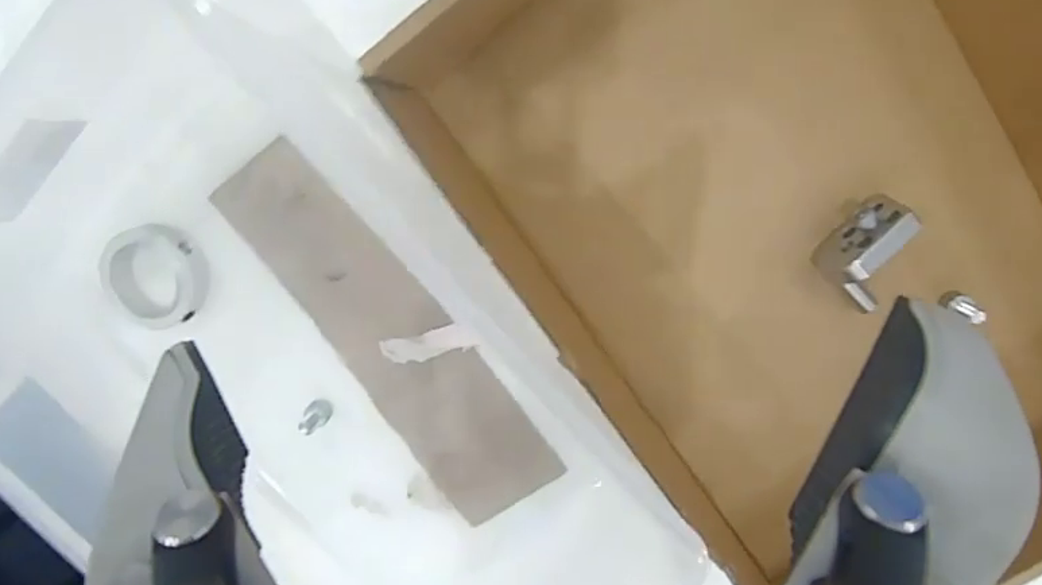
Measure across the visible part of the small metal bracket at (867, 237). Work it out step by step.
Actual size ≈ 4.3 cm
Edges: (840, 288), (889, 198)
Apparent size = √((889 − 840)² + (288 − 198)²) = 102 px
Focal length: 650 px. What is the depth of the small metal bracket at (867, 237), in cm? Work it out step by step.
Depth = focal length × actual size ÷ apparent size = 650 × 4.3 ÷ 102 = 27.4 cm
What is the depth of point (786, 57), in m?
0.27
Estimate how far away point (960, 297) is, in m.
0.29
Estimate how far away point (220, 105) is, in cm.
29.3
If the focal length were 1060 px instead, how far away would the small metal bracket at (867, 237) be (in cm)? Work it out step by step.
Depth = focal length × actual size ÷ apparent size = 1060 × 4.3 ÷ 102 = 44.7 cm
